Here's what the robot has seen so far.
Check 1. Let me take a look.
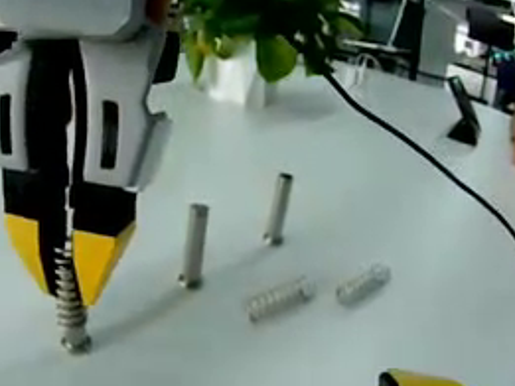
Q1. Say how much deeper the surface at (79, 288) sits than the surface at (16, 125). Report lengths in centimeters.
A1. Just about 2.5 centimetres.

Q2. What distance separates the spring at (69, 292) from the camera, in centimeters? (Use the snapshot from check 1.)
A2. Approximately 18.4 centimetres.

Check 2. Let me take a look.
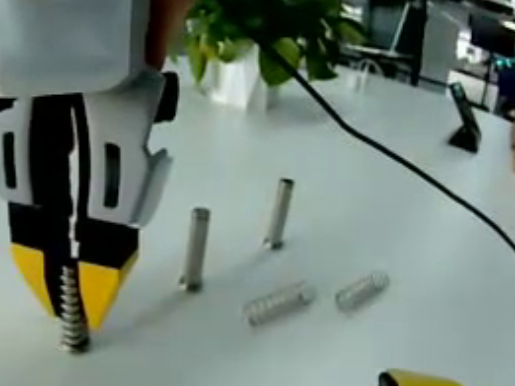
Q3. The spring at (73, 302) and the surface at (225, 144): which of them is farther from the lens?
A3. I'd go with the surface at (225, 144).

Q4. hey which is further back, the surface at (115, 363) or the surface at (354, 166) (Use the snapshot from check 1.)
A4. I think the surface at (354, 166).

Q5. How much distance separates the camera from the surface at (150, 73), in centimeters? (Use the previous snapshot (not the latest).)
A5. Close to 14.3 centimetres.

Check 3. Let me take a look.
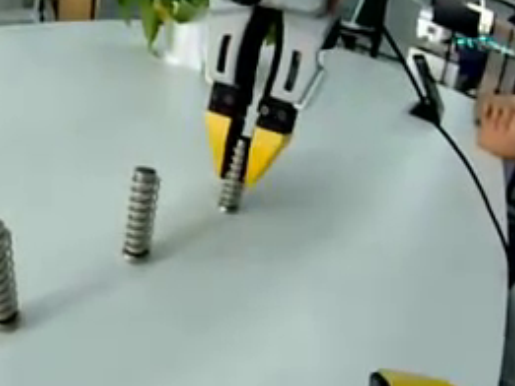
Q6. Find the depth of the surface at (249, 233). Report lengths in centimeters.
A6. I'd say 29.8 centimetres.

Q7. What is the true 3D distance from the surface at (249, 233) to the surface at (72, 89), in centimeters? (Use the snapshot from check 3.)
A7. Roughly 36.0 centimetres in a straight line.

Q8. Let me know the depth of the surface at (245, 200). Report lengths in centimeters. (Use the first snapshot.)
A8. The depth is 41.3 centimetres.

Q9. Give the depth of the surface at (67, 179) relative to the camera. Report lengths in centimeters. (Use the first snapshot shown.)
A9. I'd say 17.8 centimetres.

